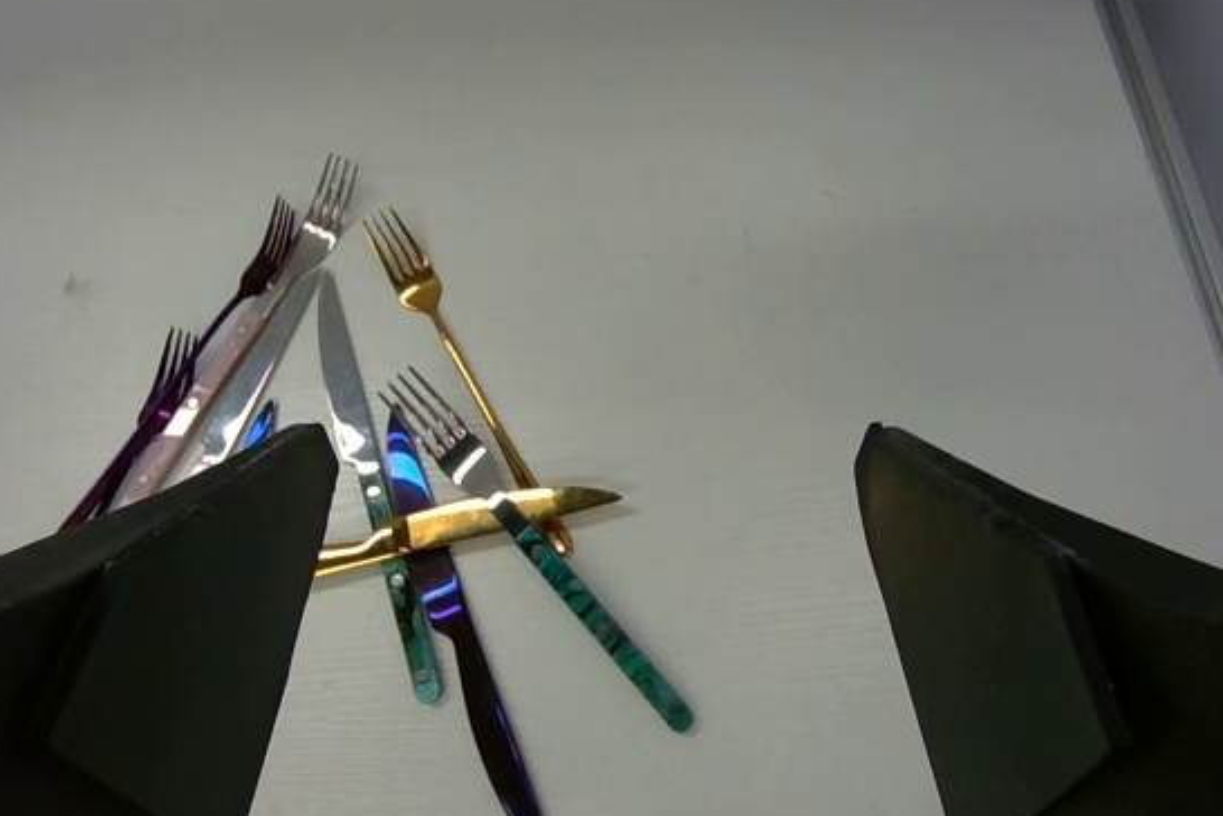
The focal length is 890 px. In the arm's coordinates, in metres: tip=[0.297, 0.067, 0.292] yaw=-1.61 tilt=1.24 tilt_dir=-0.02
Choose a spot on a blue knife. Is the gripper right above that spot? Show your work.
Blue knife: at (433, 570)
Spot straight below the gripper: (637, 598)
Gap right in the picture ~ -0.098 m
Gap up in the picture ~ 0.014 m
Picture right, in the arm's axes = (cos(yaw), sin(yaw)) = (cos(-1.61), sin(-1.61)) = (-0.039, -0.999)
Picture up, in the arm's axes = (-sin(yaw), cos(yaw)) = (0.999, -0.039)
Move = gap right * picture right + gap up * picture up = -0.098 * (-0.039, -0.999) + 0.014 * (0.999, -0.039) = (0.018, 0.097) m
Target = tip + move = (0.297, 0.067) + (0.018, 0.097) = (0.315, 0.164) m
Length of the move = sqrt(0.018**2 + 0.097**2) = 0.099 m
Lined up (within 0.02 m)? 0.099 >= 0.02, so no
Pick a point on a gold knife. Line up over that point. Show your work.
Gold knife: at (444, 525)
Spot straight below the gripper: (637, 598)
Gap right in the picture ~ -0.092 m
Gap up in the picture ~ 0.034 m
Picture right, in the arm's axes = (cos(yaw), sin(yaw)) = (cos(-1.61), sin(-1.61)) = (-0.039, -0.999)
Picture up, in the arm's axes = (-sin(yaw), cos(yaw)) = (0.999, -0.039)
Move = gap right * picture right + gap up * picture up = -0.092 * (-0.039, -0.999) + 0.034 * (0.999, -0.039) = (0.038, 0.091) m
Target = tip + move = (0.297, 0.067) + (0.038, 0.091) = (0.335, 0.158) m
Length of the move = sqrt(0.038**2 + 0.091**2) = 0.099 m
Lined up before the move (within 0.02 m)? 0.099 >= 0.02, so no
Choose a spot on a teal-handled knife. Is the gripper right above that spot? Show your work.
Teal-handled knife: at (355, 436)
Spot straight below the gripper: (637, 598)
Gap right in the picture ~ -0.143 m
Gap up in the picture ~ 0.082 m
Picture right, in the arm's axes = (cos(yaw), sin(yaw)) = (cos(-1.61), sin(-1.61)) = (-0.039, -0.999)
Picture up, in the arm's axes = (-sin(yaw), cos(yaw)) = (0.999, -0.039)
Move = gap right * picture right + gap up * picture up = -0.143 * (-0.039, -0.999) + 0.082 * (0.999, -0.039) = (0.087, 0.140) m
Target = tip + move = (0.297, 0.067) + (0.087, 0.140) = (0.384, 0.207) m
Length of the move = sqrt(0.087**2 + 0.140**2) = 0.165 m
Lined up (within 0.02 m)? 0.165 >= 0.02, so no
